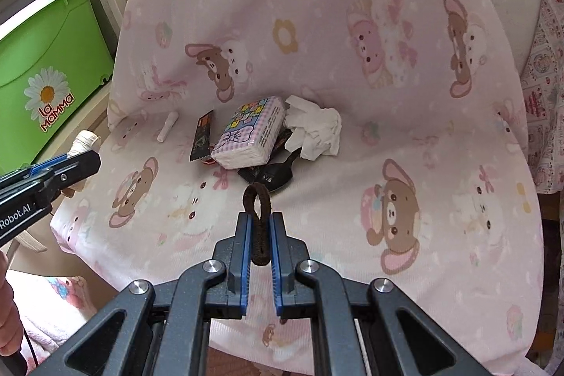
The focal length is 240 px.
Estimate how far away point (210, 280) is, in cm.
7.2
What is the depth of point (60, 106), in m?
0.371
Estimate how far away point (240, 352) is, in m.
0.126
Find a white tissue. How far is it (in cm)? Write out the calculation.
Location: (315, 127)
Edge pixels: (287, 127), (340, 129)
Size in the image = √((340 - 287)² + (129 - 127)²) = 53 px
Physical size ≈ 5.1 cm
Distance from the camera = focal length · physical size / size in the image = 240 · 5.1 / 53 = 23.1 cm
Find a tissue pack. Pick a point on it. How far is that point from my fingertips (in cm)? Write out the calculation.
Where the fingertips would meet: at (261, 223), depth ≈ 12.9 cm
Tissue pack: at (245, 143), depth ≈ 20.0 cm
Forward = object depth - fingertip depth = 20.0 - 12.9 = 7.1 cm
Right of the fingertips ≈ -1.3 cm
Down from the fingertips ≈ -4.8 cm
Total distance = √(forward² + right² + down²) = √(7.1² + (-1.3)² + (-4.8)²) = 8.7 cm
